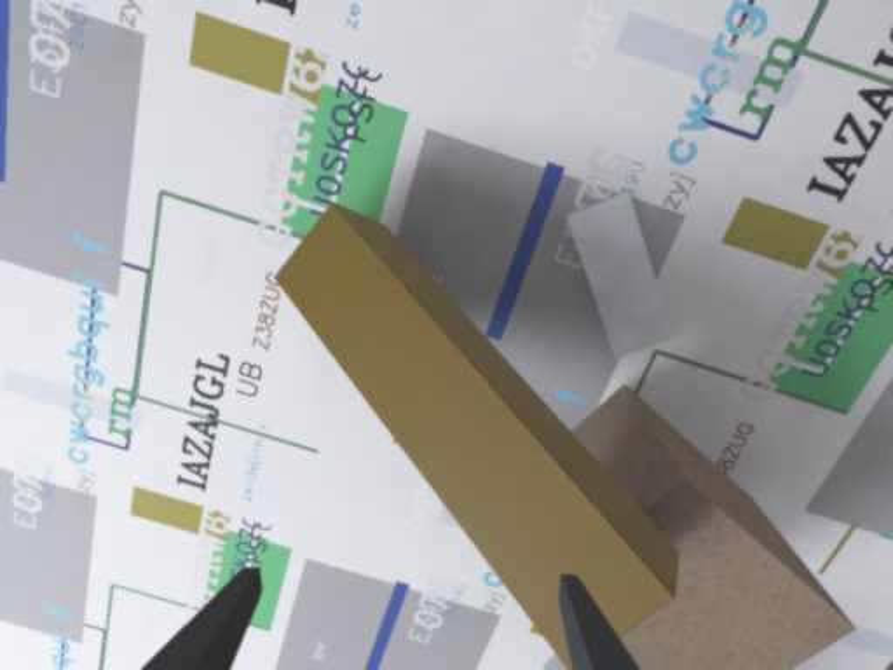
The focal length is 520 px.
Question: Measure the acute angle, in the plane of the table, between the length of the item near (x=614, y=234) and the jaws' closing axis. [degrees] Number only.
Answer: 67

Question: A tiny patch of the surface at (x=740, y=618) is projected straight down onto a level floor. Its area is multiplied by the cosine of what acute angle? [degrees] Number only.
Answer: 0

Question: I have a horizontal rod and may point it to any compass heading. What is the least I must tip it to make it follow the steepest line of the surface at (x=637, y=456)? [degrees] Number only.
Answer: 90

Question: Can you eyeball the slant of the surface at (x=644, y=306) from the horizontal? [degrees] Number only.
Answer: 0

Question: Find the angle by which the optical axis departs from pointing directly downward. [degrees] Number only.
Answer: 19

